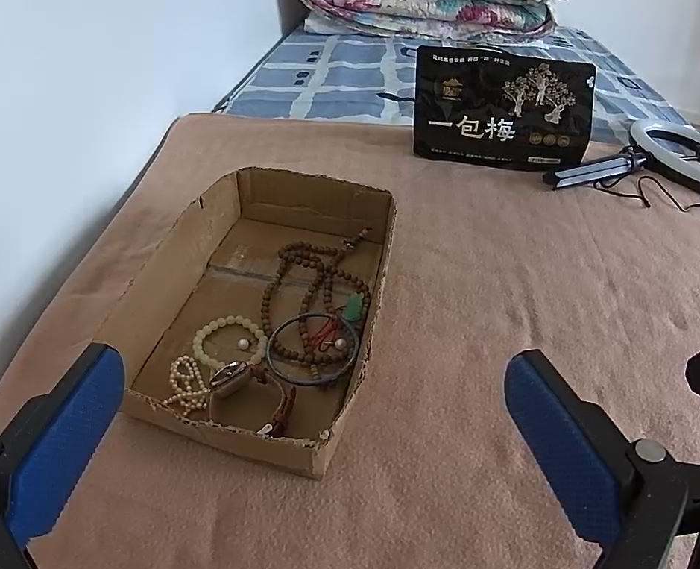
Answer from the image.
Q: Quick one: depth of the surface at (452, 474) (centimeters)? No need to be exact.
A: 29 cm.
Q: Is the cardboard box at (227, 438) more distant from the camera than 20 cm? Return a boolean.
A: True
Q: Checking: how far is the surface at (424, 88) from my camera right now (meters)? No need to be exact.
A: 0.52 m.
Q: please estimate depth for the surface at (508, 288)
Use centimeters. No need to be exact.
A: 41 cm.
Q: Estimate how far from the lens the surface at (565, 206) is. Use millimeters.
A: 515 mm.
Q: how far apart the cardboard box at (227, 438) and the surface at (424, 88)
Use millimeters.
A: 456 mm.
